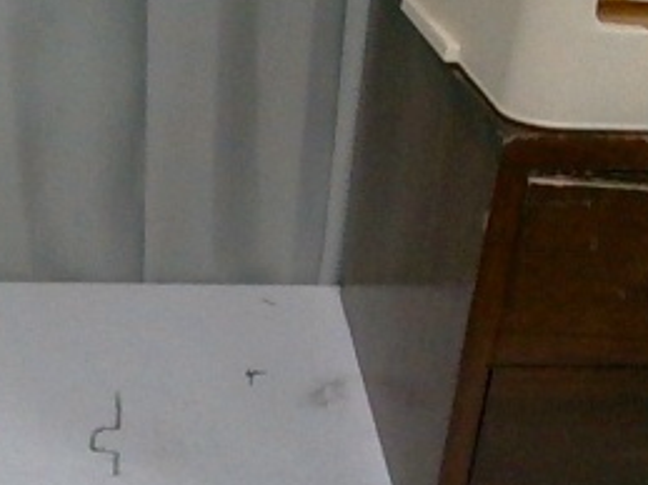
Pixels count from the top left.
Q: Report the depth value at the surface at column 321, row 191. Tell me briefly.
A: Maybe 65 centimeters.
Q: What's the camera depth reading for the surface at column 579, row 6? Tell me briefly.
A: About 34 centimeters from the camera.
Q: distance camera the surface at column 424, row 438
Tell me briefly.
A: About 43 centimeters from the camera.
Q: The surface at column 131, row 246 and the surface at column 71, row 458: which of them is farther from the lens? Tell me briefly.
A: The surface at column 131, row 246.
